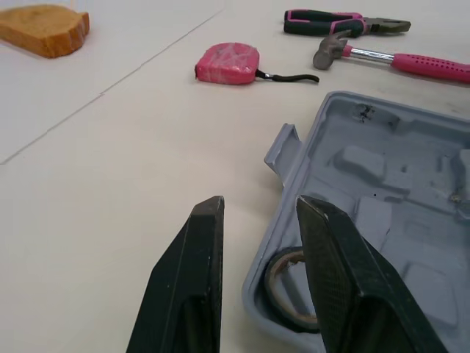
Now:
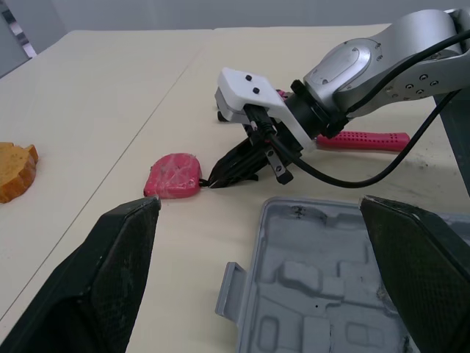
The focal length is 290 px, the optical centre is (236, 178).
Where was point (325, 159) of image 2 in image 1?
[399, 80]
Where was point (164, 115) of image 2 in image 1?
[225, 19]
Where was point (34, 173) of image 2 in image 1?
[83, 41]
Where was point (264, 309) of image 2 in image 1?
[313, 187]
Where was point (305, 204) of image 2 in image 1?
[376, 105]
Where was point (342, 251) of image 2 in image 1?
[411, 156]
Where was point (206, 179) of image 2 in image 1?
[264, 72]
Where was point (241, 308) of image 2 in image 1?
[290, 172]
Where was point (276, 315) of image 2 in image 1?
[326, 193]
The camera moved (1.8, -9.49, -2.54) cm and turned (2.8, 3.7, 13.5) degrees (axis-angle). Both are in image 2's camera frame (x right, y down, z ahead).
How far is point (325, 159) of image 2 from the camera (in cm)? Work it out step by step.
Match in image 1: (399, 80)
Lens distortion: small
Corrected for the turn = (399, 80) rotated by (-2.8, -3.7, -13.5) degrees = (349, 67)
Disparity in y = 67 - 159 = -92 px
Pixels from centre = 67 - 178 = -111 px
Depth = (focal length * move down - pixels from centre * move ahead) / disparity = (290 * (-9.49) - (-111) * (-2.54)) / (-92) = (-2752.1 - 281.94) / (-92) = -3034.04 / (-92) = 33.0 cm
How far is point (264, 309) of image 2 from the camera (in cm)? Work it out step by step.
Match in image 1: (313, 187)
Lens distortion: small
Corrected for the turn = (313, 187) rotated by (-2.8, -3.7, -13.5) degrees = (295, 185)
Disparity in y = 185 - 309 = -124 px
Pixels from centre = 185 - 178 = 7 px
Depth = (focal length * move down - pixels from centre * move ahead) / disparity = (290 * (-9.49) - 7 * (-2.54)) / (-124) = (-2752.1 - (-17.78)) / (-124) = -2734.32 / (-124) = 22.1 cm
